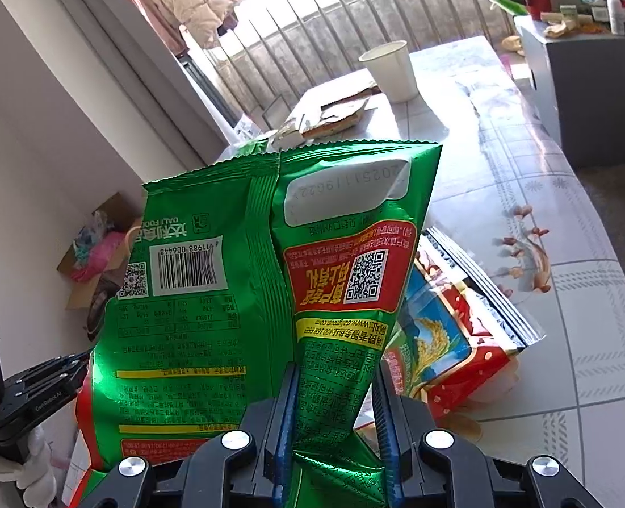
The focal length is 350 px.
Which object, the point at (x=143, y=82) or the green snack bag located at (x=275, y=279), has more distance to the camera?
Options: the green snack bag located at (x=275, y=279) | the point at (x=143, y=82)
Answer: the point at (x=143, y=82)
What's the camera's distance to the point at (x=293, y=61)?
Options: 4843 millimeters | 1412 millimeters | 2130 millimeters | 3212 millimeters
Answer: 2130 millimeters
How much depth separates the point at (x=357, y=386) from the point at (x=474, y=413)?
Options: 101 millimeters | 57 millimeters | 182 millimeters
Answer: 57 millimeters
farther from camera: the point at (x=63, y=207) than the point at (x=272, y=428)?
Options: No | Yes
Answer: Yes
Could you estimate how far the point at (x=439, y=436) is from the camera?
Options: 106 millimeters | 72 millimeters
Answer: 72 millimeters
need distance the green snack bag located at (x=275, y=279) to the point at (x=143, y=82)
Options: 836 millimeters | 1469 millimeters
Answer: 1469 millimeters
